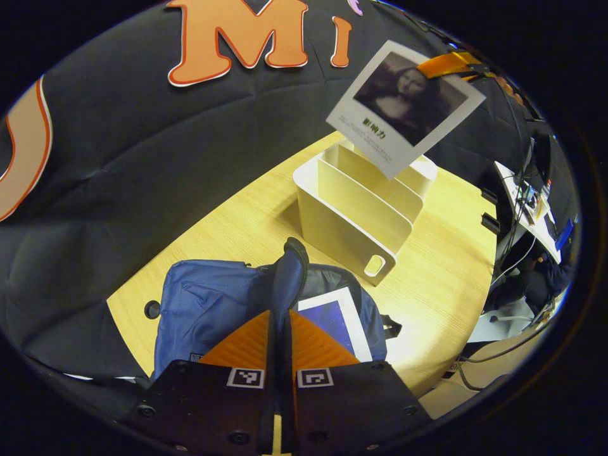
[INFO] worktop pixel: column 438, row 278
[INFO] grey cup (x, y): No grey cup visible.
[INFO] the surface at column 375, row 235 / the surface at column 328, row 92 distance: 22 in.
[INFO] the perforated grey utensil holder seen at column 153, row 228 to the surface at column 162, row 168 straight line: Not in frame.
